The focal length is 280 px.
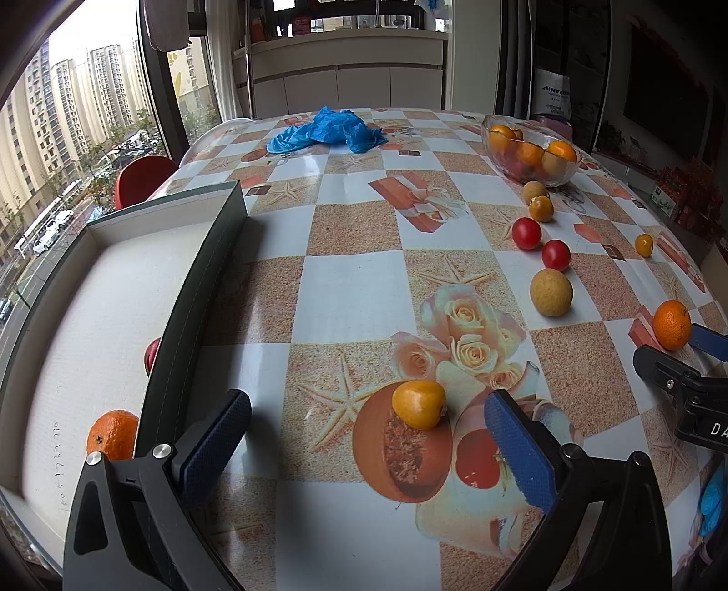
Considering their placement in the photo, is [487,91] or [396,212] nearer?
[396,212]

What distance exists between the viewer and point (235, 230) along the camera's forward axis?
0.193 metres

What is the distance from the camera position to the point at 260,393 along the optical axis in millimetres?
120

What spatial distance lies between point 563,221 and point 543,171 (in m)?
0.061

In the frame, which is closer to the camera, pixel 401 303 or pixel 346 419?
pixel 346 419

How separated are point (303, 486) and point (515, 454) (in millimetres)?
80

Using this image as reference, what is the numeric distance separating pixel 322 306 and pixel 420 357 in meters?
0.059

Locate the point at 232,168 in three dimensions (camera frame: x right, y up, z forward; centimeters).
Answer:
(-17.7, 18.6, 30.4)

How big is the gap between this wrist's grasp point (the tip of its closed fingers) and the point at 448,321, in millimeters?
53

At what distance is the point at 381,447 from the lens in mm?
104

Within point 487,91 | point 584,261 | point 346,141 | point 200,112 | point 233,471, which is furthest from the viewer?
point 200,112

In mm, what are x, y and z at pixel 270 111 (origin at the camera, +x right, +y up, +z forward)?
(-543, 1119, 1214)

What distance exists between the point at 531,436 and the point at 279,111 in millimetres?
1721

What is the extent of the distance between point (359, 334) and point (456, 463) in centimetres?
7.6

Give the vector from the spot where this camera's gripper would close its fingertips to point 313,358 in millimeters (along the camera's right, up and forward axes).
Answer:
(-26, 12, 2)

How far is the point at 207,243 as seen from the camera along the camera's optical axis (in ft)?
0.471

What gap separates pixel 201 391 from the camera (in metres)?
0.120

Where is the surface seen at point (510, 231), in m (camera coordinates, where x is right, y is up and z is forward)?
(0.112, 0.062, 0.192)

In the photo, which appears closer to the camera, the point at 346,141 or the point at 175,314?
the point at 175,314

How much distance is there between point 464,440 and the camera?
0.340 ft

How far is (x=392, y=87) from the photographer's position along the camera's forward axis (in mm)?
1158

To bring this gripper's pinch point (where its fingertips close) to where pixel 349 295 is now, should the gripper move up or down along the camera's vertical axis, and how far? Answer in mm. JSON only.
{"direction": "up", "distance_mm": 43}

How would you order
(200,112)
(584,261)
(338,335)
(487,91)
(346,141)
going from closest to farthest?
(338,335)
(584,261)
(346,141)
(487,91)
(200,112)

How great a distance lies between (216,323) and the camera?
0.483 ft

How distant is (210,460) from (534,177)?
33.4 centimetres

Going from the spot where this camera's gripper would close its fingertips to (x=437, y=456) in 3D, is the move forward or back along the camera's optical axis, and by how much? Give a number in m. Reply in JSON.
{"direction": "back", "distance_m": 0.030}

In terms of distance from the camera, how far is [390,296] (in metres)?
0.154
